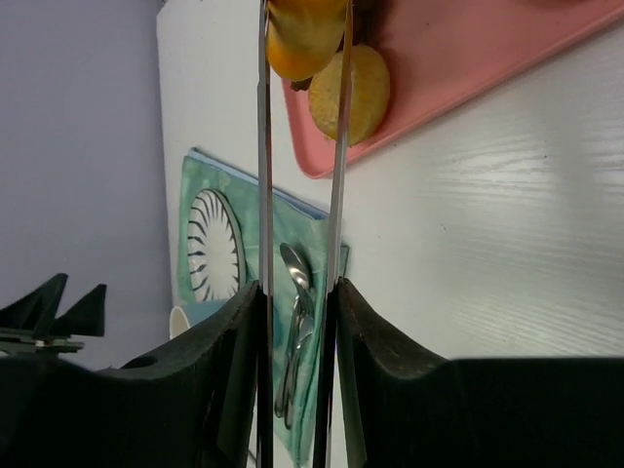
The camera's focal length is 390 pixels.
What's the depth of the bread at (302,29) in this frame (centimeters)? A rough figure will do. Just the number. 15
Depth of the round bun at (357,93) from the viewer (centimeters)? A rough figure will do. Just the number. 25
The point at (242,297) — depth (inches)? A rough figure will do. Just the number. 5
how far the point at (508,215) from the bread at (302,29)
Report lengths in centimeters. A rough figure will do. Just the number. 14
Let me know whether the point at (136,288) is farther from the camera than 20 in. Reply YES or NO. YES
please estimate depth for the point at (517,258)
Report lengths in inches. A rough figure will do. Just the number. 8
